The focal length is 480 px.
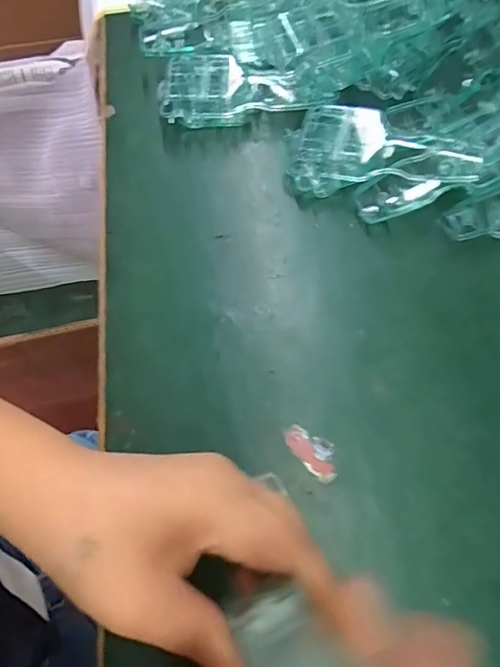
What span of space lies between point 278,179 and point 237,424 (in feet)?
0.590

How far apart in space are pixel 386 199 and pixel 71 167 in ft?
1.238

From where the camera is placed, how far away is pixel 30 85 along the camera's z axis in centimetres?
52.7

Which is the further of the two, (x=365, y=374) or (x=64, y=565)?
(x=365, y=374)

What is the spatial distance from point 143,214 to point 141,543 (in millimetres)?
242

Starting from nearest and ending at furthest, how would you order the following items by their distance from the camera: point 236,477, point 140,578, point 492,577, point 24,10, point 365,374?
point 140,578 < point 236,477 < point 492,577 < point 365,374 < point 24,10

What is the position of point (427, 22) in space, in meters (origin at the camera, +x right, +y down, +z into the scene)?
(0.132, -0.231, 0.357)

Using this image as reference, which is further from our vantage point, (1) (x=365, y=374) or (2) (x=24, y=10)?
(2) (x=24, y=10)

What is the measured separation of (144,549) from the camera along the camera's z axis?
0.566 ft

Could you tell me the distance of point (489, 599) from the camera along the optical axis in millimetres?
243

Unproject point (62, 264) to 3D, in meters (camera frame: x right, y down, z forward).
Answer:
(-0.242, -0.089, 0.622)

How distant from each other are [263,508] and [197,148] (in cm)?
28.7

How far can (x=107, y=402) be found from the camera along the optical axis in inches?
11.37

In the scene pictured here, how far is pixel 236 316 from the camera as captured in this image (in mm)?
310

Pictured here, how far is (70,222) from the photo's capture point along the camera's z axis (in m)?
0.583

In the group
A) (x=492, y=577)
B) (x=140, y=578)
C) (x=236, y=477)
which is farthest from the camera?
(x=492, y=577)

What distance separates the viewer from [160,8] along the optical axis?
410 mm

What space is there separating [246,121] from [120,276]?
0.518 ft

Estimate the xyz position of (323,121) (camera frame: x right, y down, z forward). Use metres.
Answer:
(0.052, -0.150, 0.341)

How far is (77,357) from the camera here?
0.493 metres

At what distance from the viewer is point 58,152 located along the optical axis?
1.813 feet

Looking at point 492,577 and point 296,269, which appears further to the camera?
point 296,269

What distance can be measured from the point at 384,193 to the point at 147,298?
175 millimetres
